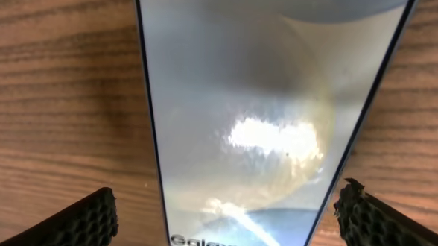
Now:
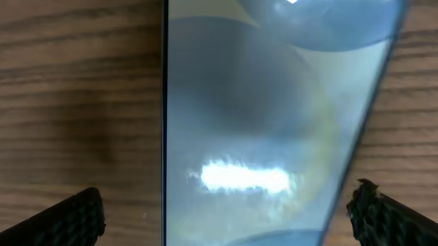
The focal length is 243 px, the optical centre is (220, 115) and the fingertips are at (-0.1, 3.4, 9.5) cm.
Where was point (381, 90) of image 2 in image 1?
[395, 66]
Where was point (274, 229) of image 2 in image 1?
[270, 206]
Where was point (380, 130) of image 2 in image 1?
[391, 111]
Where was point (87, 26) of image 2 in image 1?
out of view
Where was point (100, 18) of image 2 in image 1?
out of view
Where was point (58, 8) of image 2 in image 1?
out of view
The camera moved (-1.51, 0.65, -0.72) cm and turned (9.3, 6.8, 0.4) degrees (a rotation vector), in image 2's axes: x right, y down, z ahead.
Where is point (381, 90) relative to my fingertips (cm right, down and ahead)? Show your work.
In image 1: (395, 66)
Lens distortion: small
With the camera's turn undone = (395, 66) rotated by (-9.3, -6.8, -0.4) degrees = (352, 107)
Disparity in x = 352 - 381 = -29 px
Pixels from centre = 352 - 220 = 132 px
Depth = (focal length · move right - pixels from centre · move ahead) / disparity = (243 · (-1.51) - 132 · (-0.72)) / (-29) = (-366.93 - (-95.04)) / (-29) = -271.89 / (-29) = 9.4 cm
Right of the camera = (x - centre x) · depth / focal length = (381 - 220) · 9.4 / 243 = 6.2 cm
Down from the camera = (y - centre y) · depth / focal length = (90 - 115) · 9.4 / 243 = -1.0 cm
Offset = (right, down, depth) - fingertips = (6.2, -1.0, 9.4) - (-0.1, 3.4, 9.5) = (6.3, -4.4, -0.1) cm
Is that point where the fingertips would close? no
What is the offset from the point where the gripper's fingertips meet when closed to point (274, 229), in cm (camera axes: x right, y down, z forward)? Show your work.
In image 1: (270, 206)
Lens distortion: small
With the camera's turn undone = (270, 206) rotated by (-9.3, -6.8, -0.4) degrees = (244, 252)
Disparity in x = 244 - 274 = -30 px
Pixels from centre = 244 - 220 = 24 px
Depth = (focal length · move right - pixels from centre · move ahead) / disparity = (243 · (-1.51) - 24 · (-0.72)) / (-30) = (-366.93 - (-17.28)) / (-30) = -349.65 / (-30) = 11.7 cm
Right of the camera = (x - centre x) · depth / focal length = (274 - 220) · 11.7 / 243 = 2.6 cm
Down from the camera = (y - centre y) · depth / focal length = (229 - 115) · 11.7 / 243 = 5.5 cm
Offset = (right, down, depth) - fingertips = (2.6, 5.5, 11.7) - (-0.1, 3.4, 9.5) = (2.7, 2.1, 2.2) cm
Is that point where the fingertips would close? no
